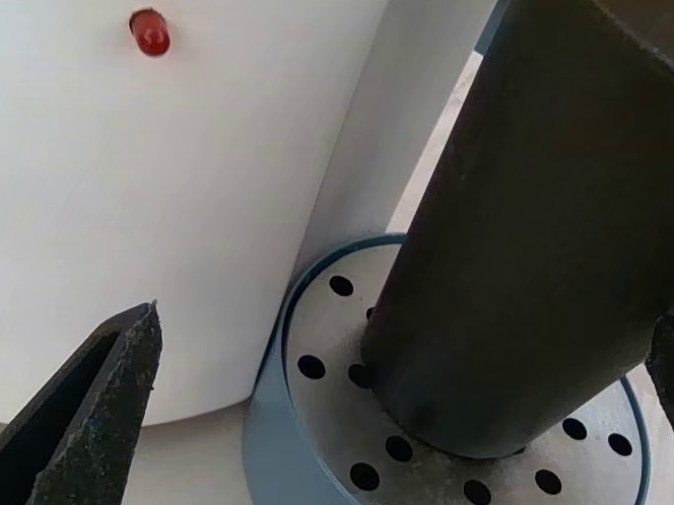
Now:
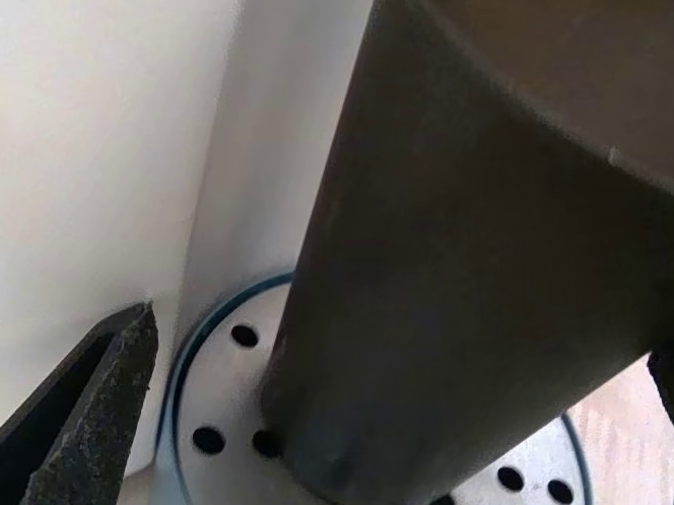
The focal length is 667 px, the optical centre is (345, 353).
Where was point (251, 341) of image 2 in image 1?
[346, 290]
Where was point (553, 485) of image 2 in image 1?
[614, 437]
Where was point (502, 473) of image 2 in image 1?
[567, 423]
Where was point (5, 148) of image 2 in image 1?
[214, 76]
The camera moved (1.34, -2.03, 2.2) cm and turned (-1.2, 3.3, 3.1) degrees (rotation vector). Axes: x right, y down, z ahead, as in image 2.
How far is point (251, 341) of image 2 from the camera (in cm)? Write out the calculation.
Same point in image 1: (346, 290)
Lens distortion: small
With the camera's turn undone = (346, 290) rotated by (1.2, -3.3, -3.1) degrees = (304, 277)
Parallax in y = 277 - 341 = -64 px
Pixels from centre = 277 - 353 = -76 px
Depth = (focal length · move down - pixels from centre · move ahead) / parallax = (667 · (-2.03) - (-76) · 2.2) / (-64) = (-1354.01 - (-167.2)) / (-64) = -1186.81 / (-64) = 18.5 cm
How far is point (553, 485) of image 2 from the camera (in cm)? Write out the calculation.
Same point in image 1: (614, 437)
Lens distortion: small
With the camera's turn undone = (614, 437) rotated by (1.2, -3.3, -3.1) degrees = (573, 408)
Parallax in y = 408 - 485 = -77 px
Pixels from centre = 408 - 353 = 55 px
Depth = (focal length · move down - pixels from centre · move ahead) / parallax = (667 · (-2.03) - 55 · 2.2) / (-77) = (-1354.01 - 121) / (-77) = -1475.01 / (-77) = 19.2 cm
